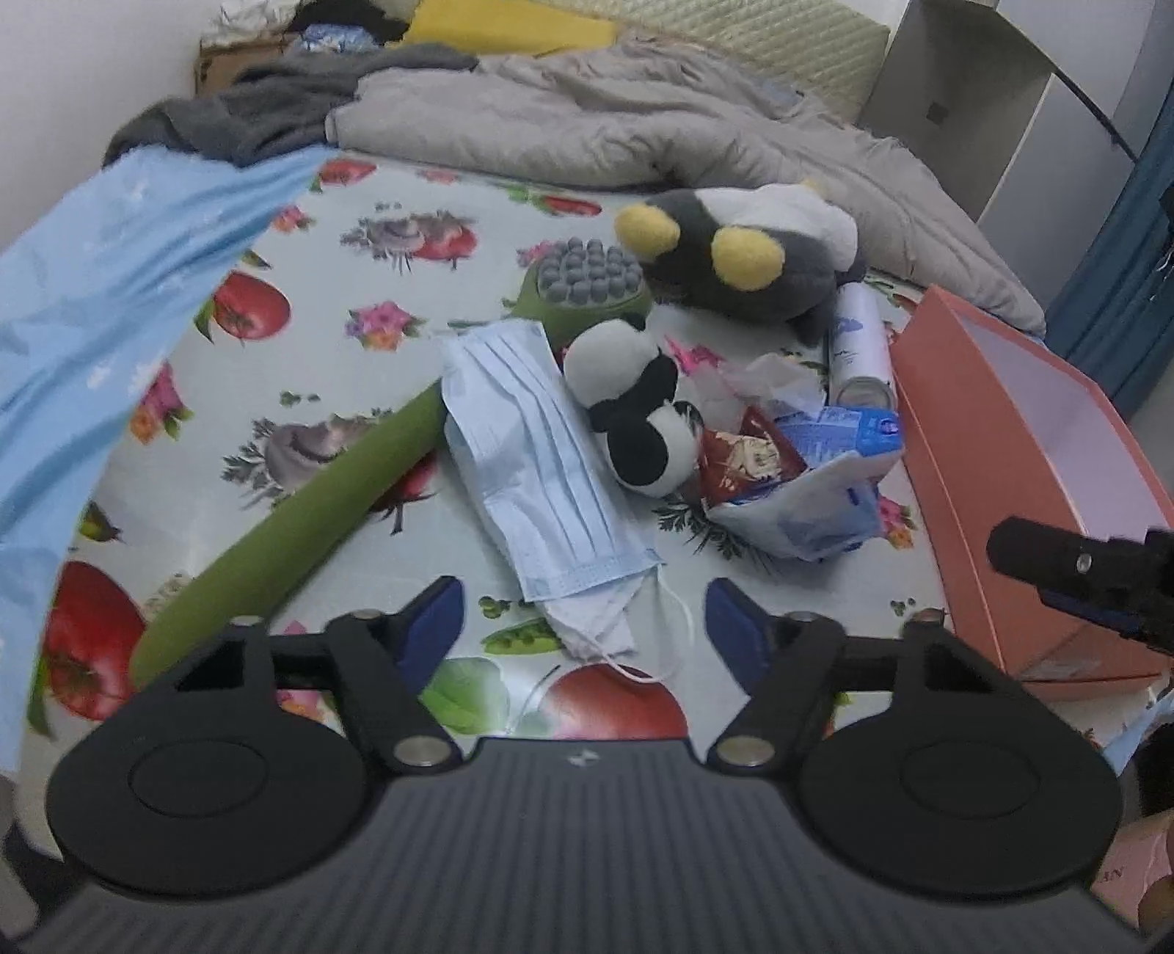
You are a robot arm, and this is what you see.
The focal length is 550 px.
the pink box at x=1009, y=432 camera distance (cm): 30.0
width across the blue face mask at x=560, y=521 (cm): 7.2
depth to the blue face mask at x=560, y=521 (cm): 27.7
